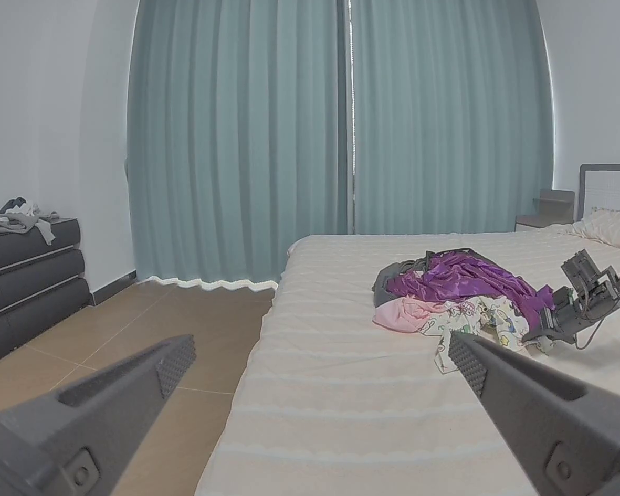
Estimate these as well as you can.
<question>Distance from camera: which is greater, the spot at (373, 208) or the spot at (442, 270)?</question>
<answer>The more distant is the spot at (373, 208).</answer>
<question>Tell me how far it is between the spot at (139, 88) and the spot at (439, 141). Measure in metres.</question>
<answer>Estimated: 2.17 m.</answer>
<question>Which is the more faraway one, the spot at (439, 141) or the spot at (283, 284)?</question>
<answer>The spot at (439, 141) lies farther out.</answer>
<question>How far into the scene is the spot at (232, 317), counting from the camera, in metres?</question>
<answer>The spot at (232, 317) sits about 1.54 m away.</answer>
